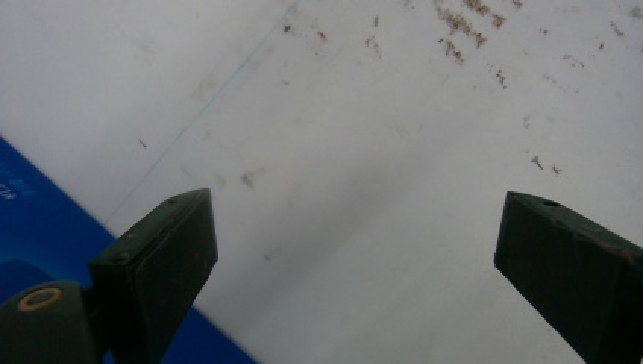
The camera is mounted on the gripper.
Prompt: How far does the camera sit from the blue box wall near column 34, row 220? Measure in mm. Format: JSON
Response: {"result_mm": 156}

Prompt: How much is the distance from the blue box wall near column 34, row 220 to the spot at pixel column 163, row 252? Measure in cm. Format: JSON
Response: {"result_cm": 13.6}

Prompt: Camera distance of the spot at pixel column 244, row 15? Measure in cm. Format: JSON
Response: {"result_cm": 15.8}

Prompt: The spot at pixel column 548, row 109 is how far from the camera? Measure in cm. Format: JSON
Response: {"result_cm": 15.9}

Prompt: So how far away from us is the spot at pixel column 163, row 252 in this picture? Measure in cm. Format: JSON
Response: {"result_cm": 6.8}

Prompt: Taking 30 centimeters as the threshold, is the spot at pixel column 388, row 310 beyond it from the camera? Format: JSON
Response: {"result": false}

